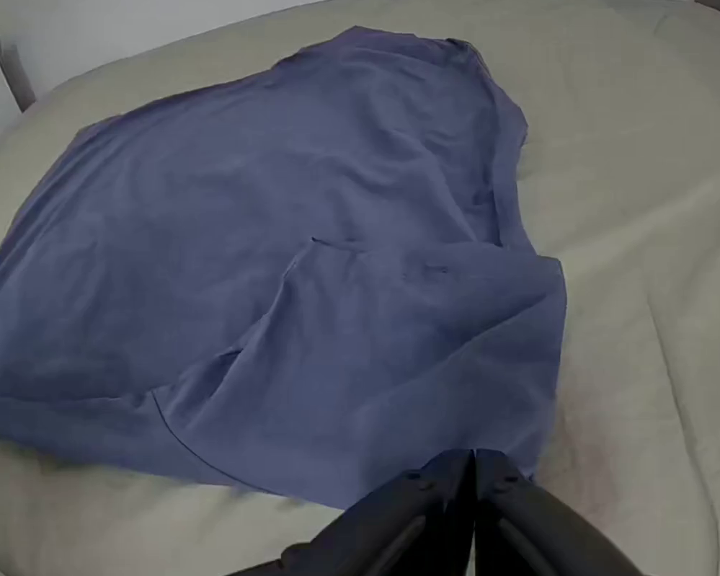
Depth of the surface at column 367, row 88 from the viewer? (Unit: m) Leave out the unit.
0.378
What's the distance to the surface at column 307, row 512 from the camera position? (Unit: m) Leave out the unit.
0.182
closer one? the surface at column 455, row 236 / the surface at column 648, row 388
surface at column 648, row 388
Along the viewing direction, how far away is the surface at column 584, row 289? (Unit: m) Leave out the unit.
0.215
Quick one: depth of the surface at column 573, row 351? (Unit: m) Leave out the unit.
0.196
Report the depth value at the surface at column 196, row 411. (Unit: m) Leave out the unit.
0.202
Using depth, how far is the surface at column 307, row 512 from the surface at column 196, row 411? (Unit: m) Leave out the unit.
0.075
